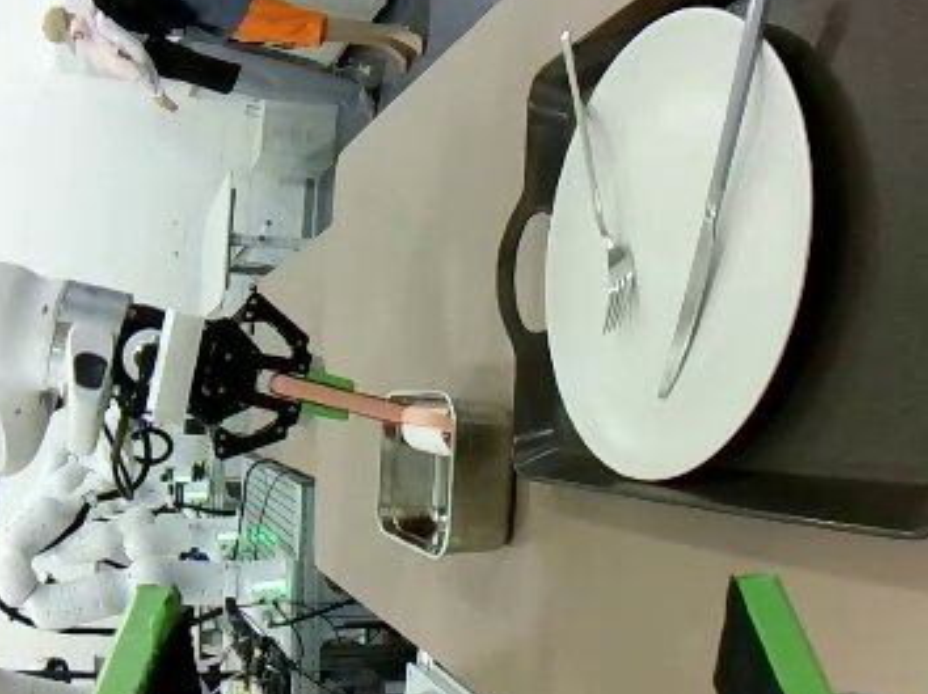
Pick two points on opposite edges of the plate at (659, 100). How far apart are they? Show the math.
Real size ≈ 25.4 cm
Opposite edges: (645, 477), (711, 10)
Apparent size = √((711 − 645)² + (477 − 10)²) = 472 px
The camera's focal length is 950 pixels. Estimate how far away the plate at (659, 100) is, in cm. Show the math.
Distance = focal length × real size ÷ apparent size = 950 × 25.4 ÷ 472 = 51.1 cm
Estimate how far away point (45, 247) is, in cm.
518.1
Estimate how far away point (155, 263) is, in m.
5.474
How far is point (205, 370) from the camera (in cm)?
67.3
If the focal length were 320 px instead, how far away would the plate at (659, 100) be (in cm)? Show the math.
Distance = focal length × real size ÷ apparent size = 320 × 25.4 ÷ 472 = 17.2 cm
